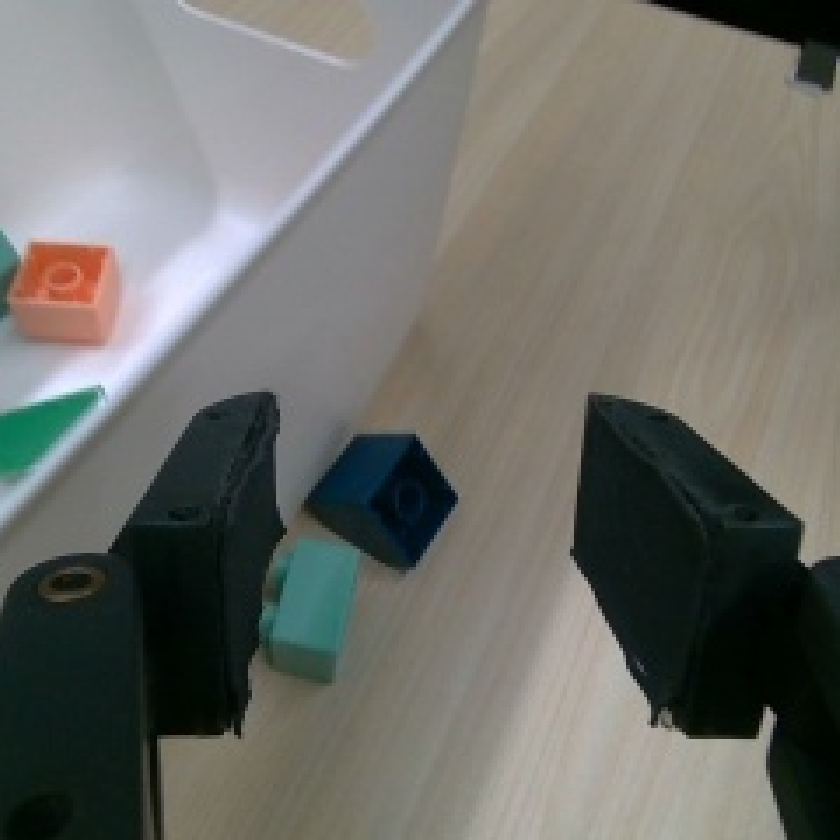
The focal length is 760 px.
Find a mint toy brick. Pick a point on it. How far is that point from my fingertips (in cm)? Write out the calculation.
Where the fingertips would meet: at (431, 471), depth ~ 11.4 cm
Mint toy brick: at (313, 607), depth ~ 21.3 cm
Ahead = object depth - fingertip depth = 21.3 - 11.4 = 9.9 cm
Right of the fingertips ~ -2.5 cm
Down from the fingertips ~ 4.5 cm
Distance = sqrt(ahead**2 + right**2 + down**2) = sqrt(9.9**2 + (-2.5)**2 + 4.5**2) = 11.2 cm
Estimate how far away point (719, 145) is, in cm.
39.5
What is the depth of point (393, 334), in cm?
25.7
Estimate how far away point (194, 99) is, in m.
0.30
